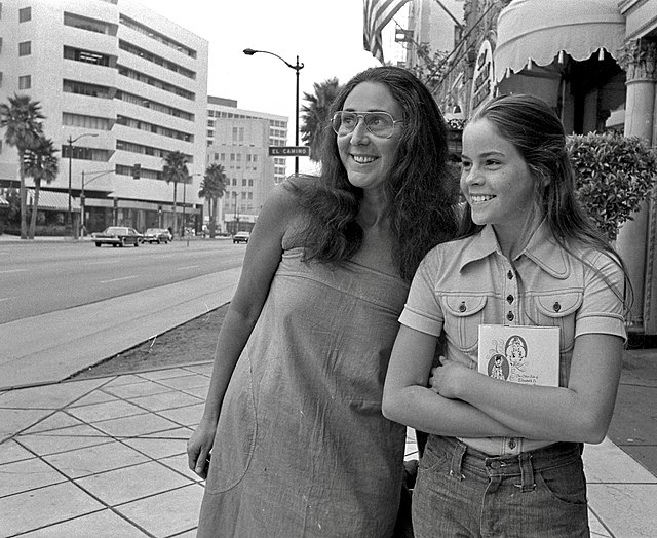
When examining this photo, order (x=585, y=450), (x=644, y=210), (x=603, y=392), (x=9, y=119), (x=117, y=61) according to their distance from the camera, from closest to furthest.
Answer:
(x=603, y=392)
(x=585, y=450)
(x=644, y=210)
(x=9, y=119)
(x=117, y=61)

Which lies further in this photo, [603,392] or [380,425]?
[380,425]

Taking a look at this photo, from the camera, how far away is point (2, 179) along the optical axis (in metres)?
69.8

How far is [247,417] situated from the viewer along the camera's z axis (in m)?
2.00

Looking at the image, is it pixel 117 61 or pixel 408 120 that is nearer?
pixel 408 120

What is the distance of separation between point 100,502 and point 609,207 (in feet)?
18.4

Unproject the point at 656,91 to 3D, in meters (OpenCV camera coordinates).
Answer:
(4.05, -2.19, 8.89)

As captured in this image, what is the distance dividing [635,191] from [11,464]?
20.0 feet

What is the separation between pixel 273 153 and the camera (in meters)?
16.8

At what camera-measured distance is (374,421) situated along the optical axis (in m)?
1.89

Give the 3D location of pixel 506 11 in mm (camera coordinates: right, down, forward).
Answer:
(2407, -3475, 9727)

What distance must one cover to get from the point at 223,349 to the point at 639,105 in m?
8.19

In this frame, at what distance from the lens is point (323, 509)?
188 cm

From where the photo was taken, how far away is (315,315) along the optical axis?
6.32ft

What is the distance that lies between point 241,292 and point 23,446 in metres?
3.48

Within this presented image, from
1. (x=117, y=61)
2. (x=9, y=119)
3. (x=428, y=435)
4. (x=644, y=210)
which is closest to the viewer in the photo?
(x=428, y=435)

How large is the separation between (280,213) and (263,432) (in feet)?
2.04

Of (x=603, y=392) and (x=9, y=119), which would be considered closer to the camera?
(x=603, y=392)

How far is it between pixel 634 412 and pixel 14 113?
60663 mm

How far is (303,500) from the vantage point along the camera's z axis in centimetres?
190

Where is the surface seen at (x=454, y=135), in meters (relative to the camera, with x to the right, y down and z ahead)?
(0.73, -0.78, 4.17)

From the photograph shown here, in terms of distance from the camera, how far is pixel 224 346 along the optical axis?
2.24 m

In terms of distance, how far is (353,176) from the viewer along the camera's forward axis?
198 cm
